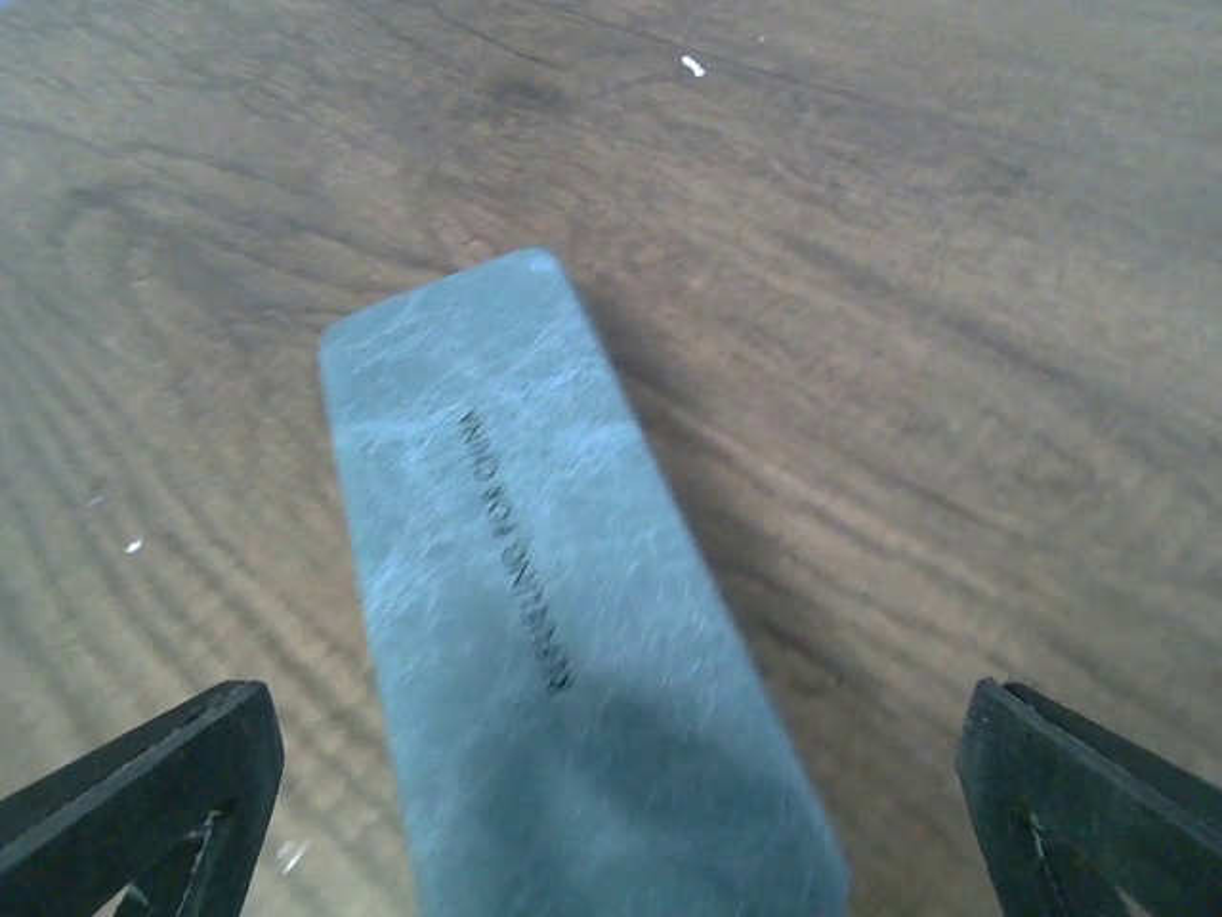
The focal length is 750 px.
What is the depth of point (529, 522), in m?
0.149
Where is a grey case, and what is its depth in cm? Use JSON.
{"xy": [596, 763], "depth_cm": 12.3}
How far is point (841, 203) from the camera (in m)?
0.229
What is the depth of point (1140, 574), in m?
0.158
